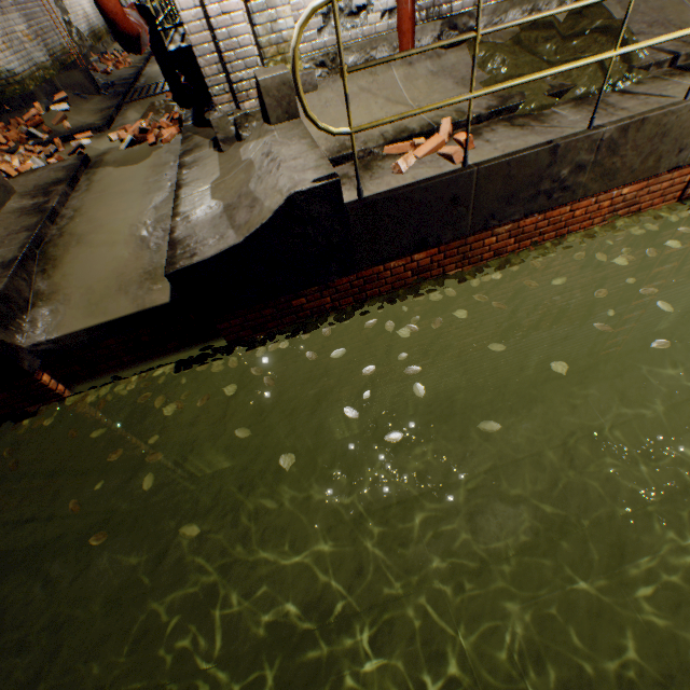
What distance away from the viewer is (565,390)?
643 centimetres

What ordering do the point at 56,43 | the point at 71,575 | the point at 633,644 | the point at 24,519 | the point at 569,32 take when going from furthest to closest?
the point at 56,43 > the point at 71,575 > the point at 24,519 > the point at 633,644 > the point at 569,32

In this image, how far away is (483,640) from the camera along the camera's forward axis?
4922 mm

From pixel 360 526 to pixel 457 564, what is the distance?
63.7 inches

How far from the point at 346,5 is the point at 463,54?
1463 mm

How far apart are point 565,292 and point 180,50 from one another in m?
7.18

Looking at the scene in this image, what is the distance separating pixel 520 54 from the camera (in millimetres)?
4035

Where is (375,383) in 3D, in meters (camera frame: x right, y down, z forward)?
(0.47, 0.59, 5.27)

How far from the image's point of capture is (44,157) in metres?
6.47

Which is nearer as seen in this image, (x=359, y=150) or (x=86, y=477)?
(x=359, y=150)

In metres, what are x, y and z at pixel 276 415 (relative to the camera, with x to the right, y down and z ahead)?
(-1.03, 1.06, 5.18)

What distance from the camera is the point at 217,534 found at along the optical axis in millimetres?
5988

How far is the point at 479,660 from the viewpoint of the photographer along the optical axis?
4.80m

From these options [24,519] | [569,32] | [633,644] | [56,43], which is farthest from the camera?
[56,43]

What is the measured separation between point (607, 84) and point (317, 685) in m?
8.38

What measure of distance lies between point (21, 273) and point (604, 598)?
8.63 m

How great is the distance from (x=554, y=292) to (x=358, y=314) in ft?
9.56

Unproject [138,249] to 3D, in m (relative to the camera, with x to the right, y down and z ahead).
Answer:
(-2.29, -1.06, 3.82)

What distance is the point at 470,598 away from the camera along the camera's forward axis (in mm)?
5242

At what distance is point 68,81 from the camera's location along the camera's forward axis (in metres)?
8.21

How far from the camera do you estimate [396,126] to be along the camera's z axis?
3.71m

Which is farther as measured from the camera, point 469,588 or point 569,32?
point 469,588
